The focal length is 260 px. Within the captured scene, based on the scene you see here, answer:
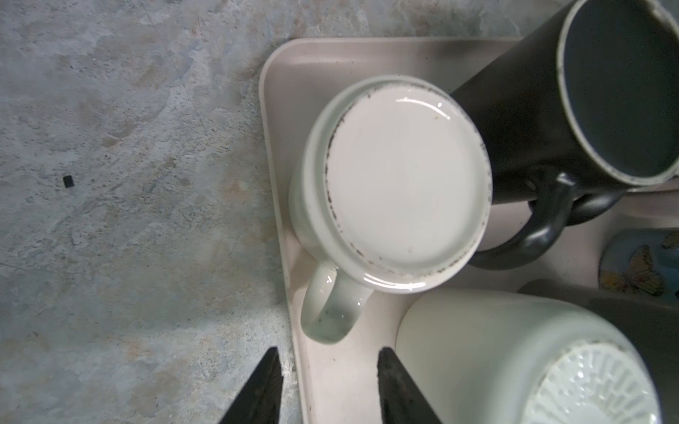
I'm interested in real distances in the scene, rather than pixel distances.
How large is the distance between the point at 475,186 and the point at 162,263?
0.169 metres

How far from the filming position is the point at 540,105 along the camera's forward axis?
10.8cm

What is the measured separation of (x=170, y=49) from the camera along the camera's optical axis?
0.157m

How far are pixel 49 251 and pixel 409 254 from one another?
0.621ft

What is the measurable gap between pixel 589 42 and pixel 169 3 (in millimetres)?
220

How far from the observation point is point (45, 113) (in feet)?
0.453

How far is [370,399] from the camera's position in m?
0.172

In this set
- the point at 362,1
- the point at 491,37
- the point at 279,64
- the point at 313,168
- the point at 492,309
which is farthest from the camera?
the point at 491,37

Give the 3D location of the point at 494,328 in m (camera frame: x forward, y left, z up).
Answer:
(0.117, -0.068, -0.048)

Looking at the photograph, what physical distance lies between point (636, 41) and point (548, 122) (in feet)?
0.172

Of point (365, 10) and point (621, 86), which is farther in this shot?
point (365, 10)

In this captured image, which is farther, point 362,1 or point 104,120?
point 362,1

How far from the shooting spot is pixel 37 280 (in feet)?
0.435

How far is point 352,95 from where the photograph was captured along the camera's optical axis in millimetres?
98

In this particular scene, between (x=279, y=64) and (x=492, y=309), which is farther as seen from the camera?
(x=279, y=64)

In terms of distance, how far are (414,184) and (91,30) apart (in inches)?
7.97

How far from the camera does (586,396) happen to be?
104 mm

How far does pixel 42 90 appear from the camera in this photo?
0.454 ft

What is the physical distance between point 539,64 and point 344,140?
0.086 m

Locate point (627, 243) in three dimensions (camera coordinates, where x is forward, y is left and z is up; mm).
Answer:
(221, -233, -24)

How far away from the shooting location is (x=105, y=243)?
0.465 ft

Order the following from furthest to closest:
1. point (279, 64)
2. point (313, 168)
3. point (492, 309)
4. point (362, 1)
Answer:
point (362, 1), point (279, 64), point (492, 309), point (313, 168)

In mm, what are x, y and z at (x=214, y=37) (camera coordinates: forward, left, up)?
(164, 81, 105)
